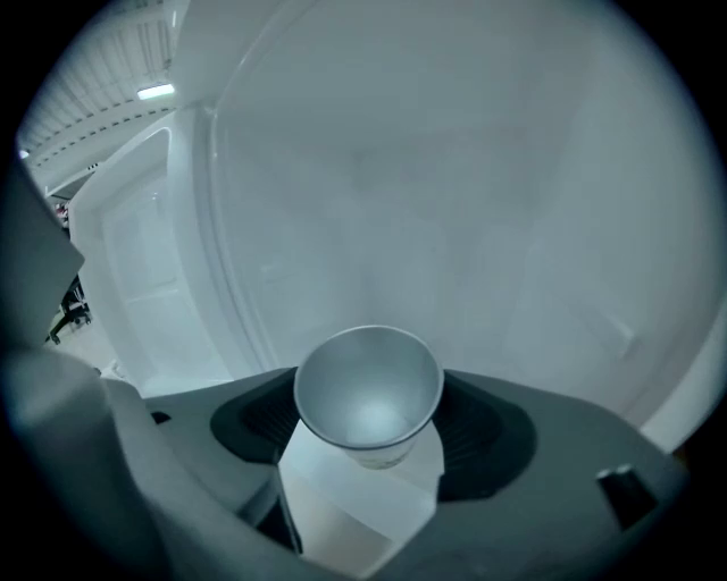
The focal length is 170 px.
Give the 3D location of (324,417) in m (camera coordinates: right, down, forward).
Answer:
(-0.022, 0.067, 0.075)

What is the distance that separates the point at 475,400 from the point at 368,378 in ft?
0.198

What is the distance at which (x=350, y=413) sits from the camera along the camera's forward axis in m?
0.085

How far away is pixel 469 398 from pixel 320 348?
7.3 centimetres

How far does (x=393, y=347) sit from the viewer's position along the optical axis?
9.1 cm

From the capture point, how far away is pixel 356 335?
9.3 centimetres

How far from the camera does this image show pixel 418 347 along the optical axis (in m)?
0.085

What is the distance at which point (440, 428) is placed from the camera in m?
0.065

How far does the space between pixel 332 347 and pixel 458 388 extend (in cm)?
6.5

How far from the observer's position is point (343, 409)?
8.5cm

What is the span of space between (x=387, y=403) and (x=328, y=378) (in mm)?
37

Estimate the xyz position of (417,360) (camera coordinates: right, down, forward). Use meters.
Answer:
(0.027, 0.039, 0.085)

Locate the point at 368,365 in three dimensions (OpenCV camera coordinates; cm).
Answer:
(0.1, 4.6, 9.4)

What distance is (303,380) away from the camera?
75mm

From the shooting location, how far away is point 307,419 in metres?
0.060

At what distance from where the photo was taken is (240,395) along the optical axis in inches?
1.80
